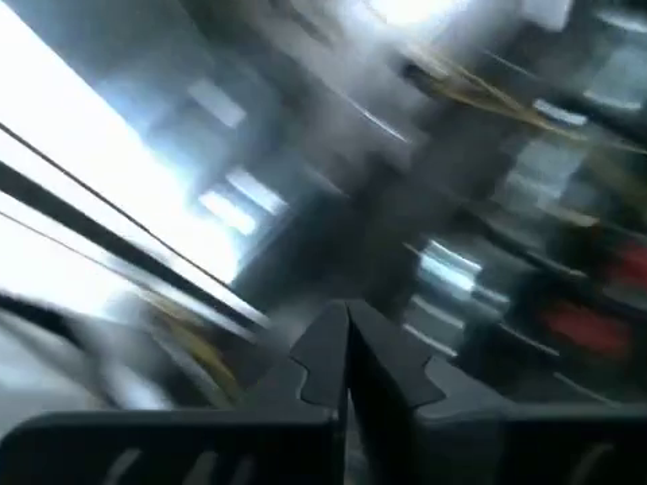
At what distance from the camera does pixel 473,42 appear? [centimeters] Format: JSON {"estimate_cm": 321.1}
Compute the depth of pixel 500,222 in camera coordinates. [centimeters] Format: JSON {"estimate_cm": 312.3}
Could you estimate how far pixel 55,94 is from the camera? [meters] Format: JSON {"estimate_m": 2.152}
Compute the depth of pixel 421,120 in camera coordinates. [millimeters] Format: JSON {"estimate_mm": 3214}
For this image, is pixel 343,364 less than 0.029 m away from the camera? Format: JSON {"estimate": false}
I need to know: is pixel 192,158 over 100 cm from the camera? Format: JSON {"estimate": true}
